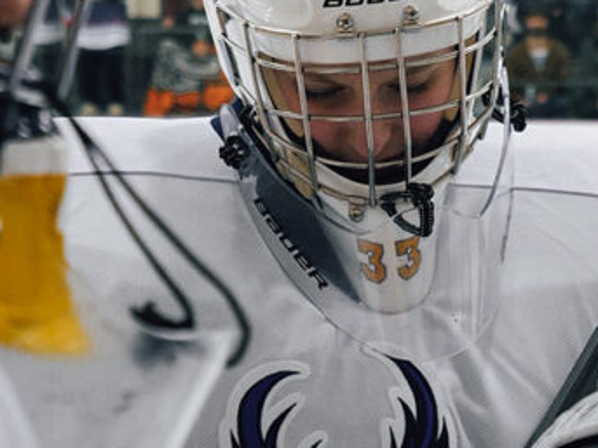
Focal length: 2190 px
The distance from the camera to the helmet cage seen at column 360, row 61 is 1.56 m.
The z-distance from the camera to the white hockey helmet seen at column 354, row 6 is 1.57 m.
